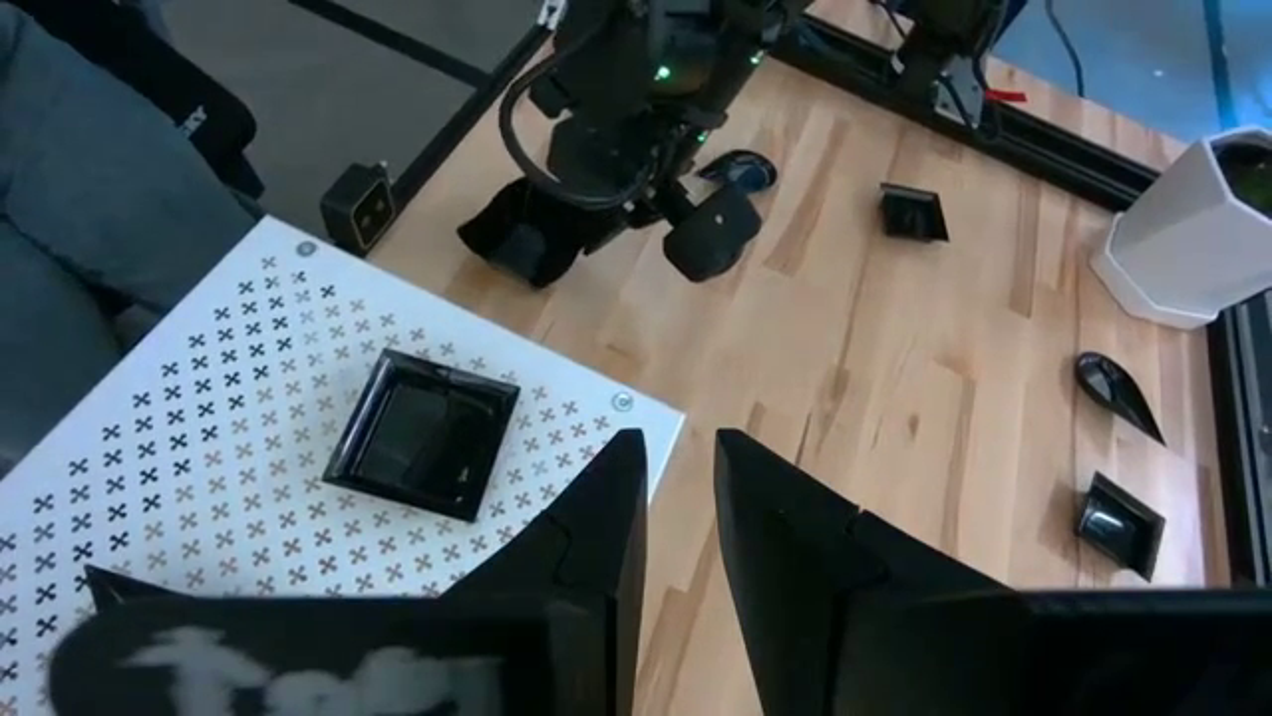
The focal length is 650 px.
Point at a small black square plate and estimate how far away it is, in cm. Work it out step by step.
Position in the image: (418, 450)
Endpoints: (352, 414), (495, 455)
Apparent size = sqrt((495 - 352)**2 + (455 - 414)**2) = 149 px
True size ~ 6.1 cm
Depth = focal length * true size / apparent size = 650 * 6.1 / 149 = 26.6 cm
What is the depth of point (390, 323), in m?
0.304
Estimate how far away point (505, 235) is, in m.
0.506
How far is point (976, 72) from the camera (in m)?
0.680
